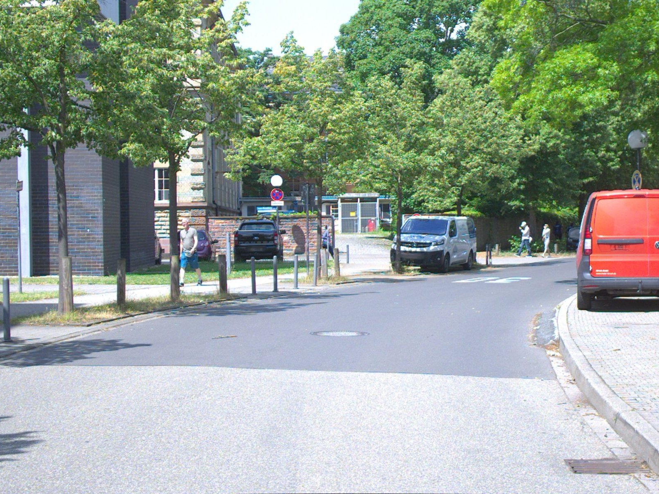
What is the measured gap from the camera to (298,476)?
8.52 meters

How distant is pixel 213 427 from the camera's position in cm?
1048

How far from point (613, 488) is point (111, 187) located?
33.7 m

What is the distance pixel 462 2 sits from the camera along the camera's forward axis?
76.4 metres

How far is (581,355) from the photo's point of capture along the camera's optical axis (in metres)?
14.4

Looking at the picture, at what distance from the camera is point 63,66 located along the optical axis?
21.3m

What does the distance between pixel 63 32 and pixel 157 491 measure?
43.9 feet

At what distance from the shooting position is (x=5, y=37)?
2084cm

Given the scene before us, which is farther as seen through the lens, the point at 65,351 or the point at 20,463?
the point at 65,351

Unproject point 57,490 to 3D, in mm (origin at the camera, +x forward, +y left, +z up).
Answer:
(8132, 1560, -1391)

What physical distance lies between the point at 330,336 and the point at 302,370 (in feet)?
11.8

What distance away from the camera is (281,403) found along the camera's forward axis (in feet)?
38.9

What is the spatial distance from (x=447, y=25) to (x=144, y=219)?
112 feet

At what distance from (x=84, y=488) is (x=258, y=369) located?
650 cm

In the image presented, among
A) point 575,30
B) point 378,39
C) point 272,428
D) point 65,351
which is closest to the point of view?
point 272,428

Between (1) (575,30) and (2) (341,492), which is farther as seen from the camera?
(1) (575,30)

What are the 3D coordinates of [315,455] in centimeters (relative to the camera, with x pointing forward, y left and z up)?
(926, 9, -136)

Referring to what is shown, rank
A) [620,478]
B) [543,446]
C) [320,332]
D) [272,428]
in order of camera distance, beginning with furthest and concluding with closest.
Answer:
1. [320,332]
2. [272,428]
3. [543,446]
4. [620,478]

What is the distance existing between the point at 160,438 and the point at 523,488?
2.84 m

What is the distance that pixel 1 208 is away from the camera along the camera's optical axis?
40720 millimetres

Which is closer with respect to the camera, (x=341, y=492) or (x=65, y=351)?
(x=341, y=492)

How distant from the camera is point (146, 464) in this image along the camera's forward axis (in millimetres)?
8876

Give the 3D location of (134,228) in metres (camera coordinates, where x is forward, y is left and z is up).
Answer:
(46.73, 6.47, 0.62)
